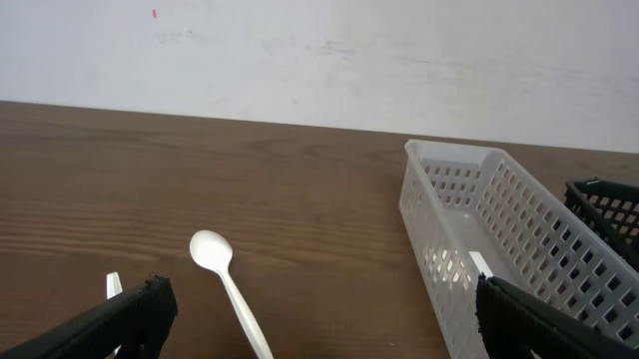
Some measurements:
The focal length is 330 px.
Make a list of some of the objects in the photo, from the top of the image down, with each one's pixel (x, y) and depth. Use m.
- white object: [564, 73], 0.589 m
- white plastic basket: [456, 200], 0.429 m
- black plastic basket: [610, 209], 0.362 m
- white object: [209, 249], 0.322 m
- white object: [477, 258], 0.360 m
- white object: [113, 284], 0.278 m

